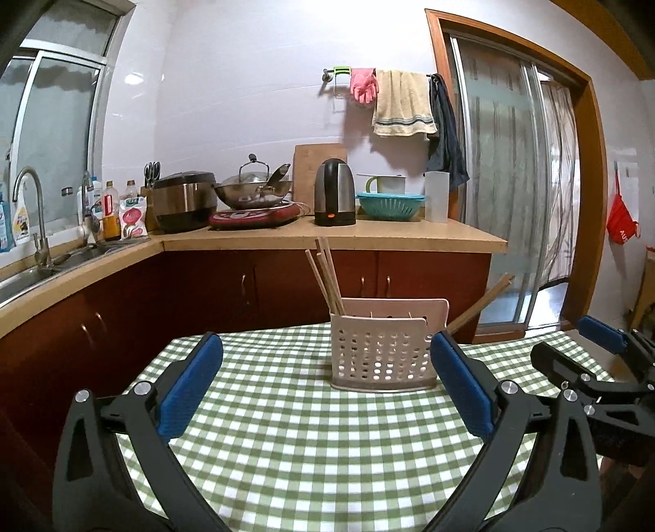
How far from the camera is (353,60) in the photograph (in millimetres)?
987

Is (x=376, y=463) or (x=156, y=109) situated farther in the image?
(x=156, y=109)

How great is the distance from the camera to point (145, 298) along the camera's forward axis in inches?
26.12

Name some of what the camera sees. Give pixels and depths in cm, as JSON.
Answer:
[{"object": "checked counter", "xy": [311, 442], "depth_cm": 28.1}]

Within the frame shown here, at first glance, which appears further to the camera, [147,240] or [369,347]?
[147,240]

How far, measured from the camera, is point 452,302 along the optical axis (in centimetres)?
71.5

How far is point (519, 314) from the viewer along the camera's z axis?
4.646 ft

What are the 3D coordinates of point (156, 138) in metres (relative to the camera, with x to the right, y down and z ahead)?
(-1.091, -0.804, 1.189)

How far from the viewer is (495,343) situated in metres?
0.457

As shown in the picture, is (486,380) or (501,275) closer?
(486,380)

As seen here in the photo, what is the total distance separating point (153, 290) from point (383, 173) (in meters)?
1.107

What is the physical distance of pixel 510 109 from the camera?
1132 millimetres

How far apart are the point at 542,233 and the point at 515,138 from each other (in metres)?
0.674

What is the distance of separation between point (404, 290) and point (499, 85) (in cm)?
166.3

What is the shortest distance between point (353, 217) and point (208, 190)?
0.607 m

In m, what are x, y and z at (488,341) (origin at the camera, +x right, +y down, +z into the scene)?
(1.141, 0.547, 1.454)

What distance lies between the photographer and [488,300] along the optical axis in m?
0.275

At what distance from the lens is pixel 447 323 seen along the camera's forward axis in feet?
2.422
